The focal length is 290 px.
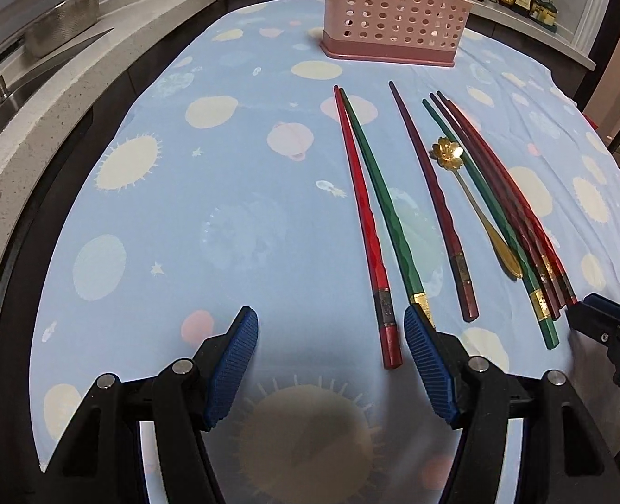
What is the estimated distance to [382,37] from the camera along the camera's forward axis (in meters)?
0.255

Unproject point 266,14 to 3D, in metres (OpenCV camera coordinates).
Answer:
(-0.085, -0.409, 0.366)

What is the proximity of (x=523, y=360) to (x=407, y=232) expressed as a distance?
0.106 meters

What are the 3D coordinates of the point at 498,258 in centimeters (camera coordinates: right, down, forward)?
(11.9, 0.6, 15.2)

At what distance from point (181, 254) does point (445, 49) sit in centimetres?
38.2

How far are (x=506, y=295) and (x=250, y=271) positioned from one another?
150mm

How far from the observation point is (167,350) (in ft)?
0.416

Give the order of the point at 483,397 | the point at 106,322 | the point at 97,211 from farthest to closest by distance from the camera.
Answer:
the point at 97,211
the point at 106,322
the point at 483,397

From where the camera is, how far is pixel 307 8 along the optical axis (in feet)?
1.250

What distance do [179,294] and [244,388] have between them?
0.061 m

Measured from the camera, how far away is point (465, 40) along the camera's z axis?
1.203ft

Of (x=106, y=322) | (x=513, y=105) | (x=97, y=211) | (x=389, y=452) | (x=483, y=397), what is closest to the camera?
(x=483, y=397)

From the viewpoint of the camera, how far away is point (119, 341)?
0.417ft

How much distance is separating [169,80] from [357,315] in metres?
0.313

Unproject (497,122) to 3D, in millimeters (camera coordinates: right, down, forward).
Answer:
(195, -133, 228)

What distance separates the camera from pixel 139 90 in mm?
312

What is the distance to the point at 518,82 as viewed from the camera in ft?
0.985

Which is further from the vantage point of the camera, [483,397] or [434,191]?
[434,191]

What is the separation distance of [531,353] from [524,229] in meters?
0.089

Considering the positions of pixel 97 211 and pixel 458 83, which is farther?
pixel 458 83

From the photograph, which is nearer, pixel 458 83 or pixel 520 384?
pixel 520 384

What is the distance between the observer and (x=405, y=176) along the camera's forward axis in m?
0.183

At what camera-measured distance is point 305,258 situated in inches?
6.02
